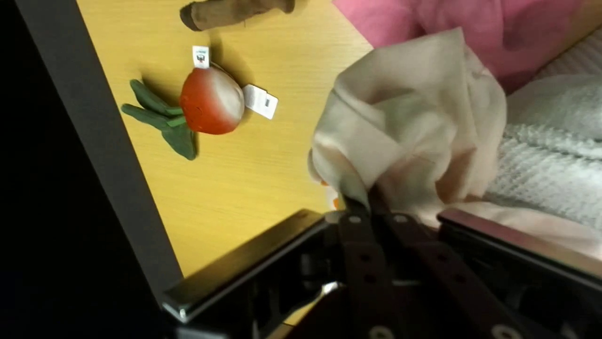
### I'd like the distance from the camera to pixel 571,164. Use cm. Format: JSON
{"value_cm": 17.9}

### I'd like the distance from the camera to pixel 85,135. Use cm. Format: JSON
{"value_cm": 192.2}

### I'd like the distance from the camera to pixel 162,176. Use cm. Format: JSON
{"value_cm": 60.4}

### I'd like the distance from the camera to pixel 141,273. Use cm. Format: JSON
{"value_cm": 248.9}

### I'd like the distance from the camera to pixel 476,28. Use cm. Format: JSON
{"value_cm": 29.3}

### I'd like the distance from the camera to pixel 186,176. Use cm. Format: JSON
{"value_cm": 57.9}

